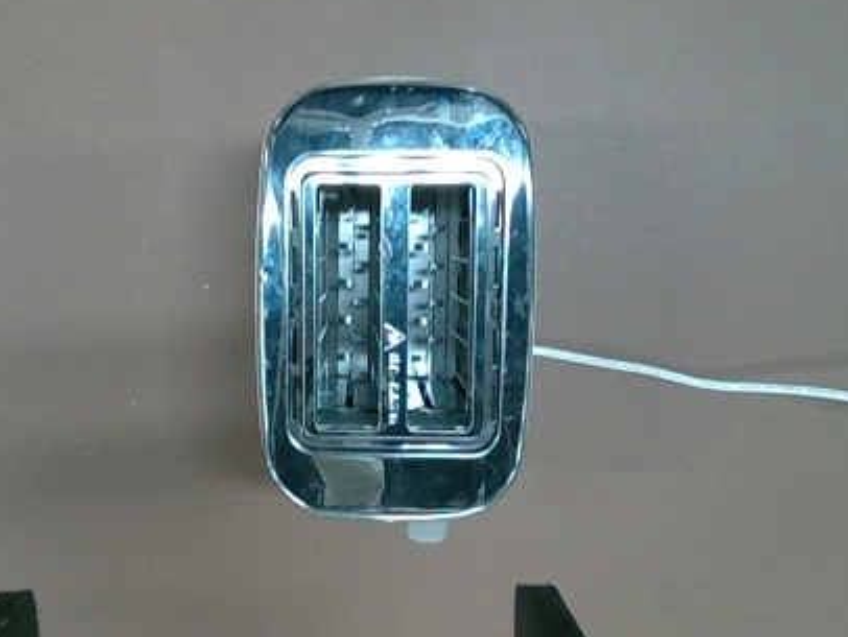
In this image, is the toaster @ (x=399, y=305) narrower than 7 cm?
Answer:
No
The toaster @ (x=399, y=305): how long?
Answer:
24.7 cm
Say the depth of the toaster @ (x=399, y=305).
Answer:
45.2 cm
